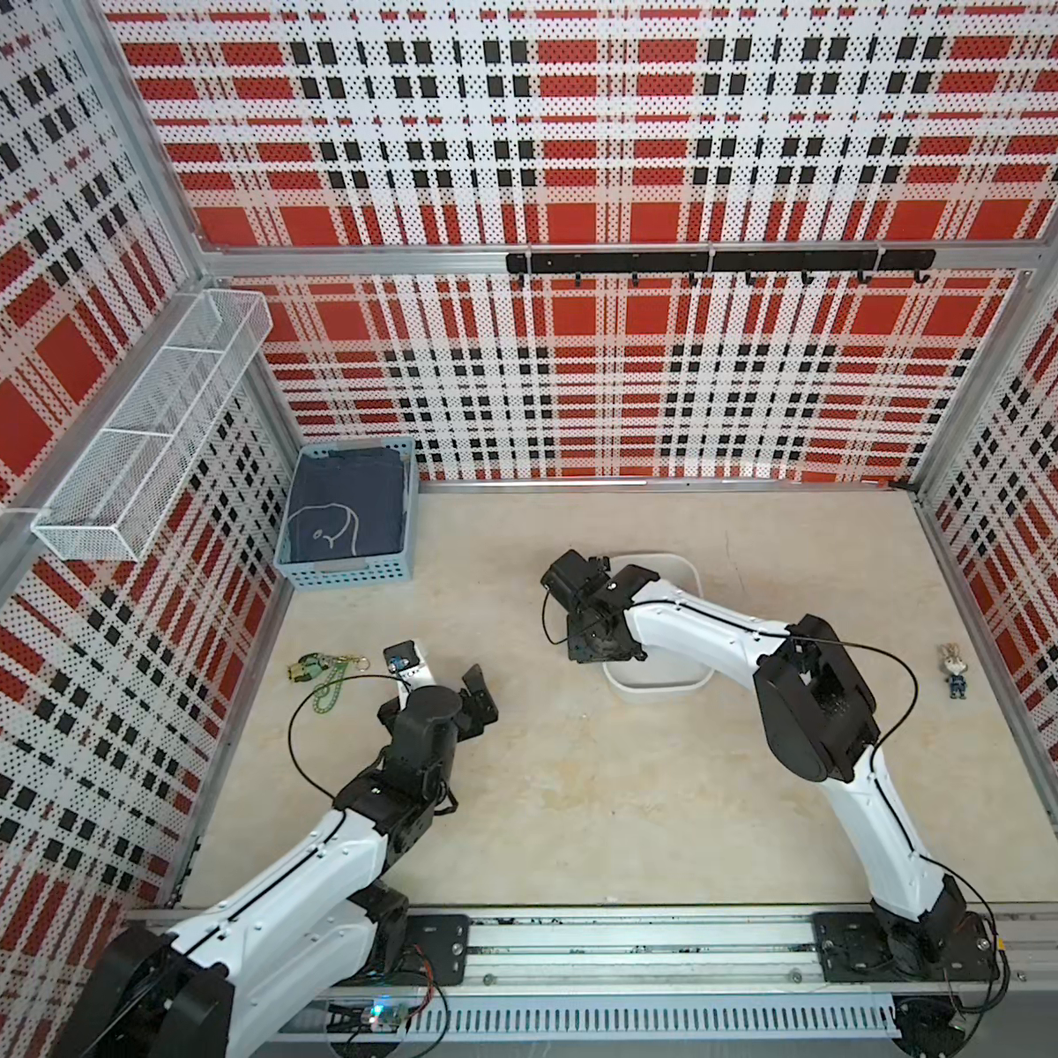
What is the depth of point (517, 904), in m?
0.781
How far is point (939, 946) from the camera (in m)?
0.640
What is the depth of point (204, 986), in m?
0.417
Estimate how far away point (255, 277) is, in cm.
95.2
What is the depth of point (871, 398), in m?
1.145
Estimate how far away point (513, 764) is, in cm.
89.7
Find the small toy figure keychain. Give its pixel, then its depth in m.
(952, 665), 0.964 m
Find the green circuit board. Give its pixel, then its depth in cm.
(389, 1017), 69.8 cm
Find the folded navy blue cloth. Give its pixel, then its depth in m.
(345, 505), 1.096 m
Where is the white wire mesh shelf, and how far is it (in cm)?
(115, 499), 70.2 cm
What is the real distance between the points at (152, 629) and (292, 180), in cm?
61.1
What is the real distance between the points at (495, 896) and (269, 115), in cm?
99.4
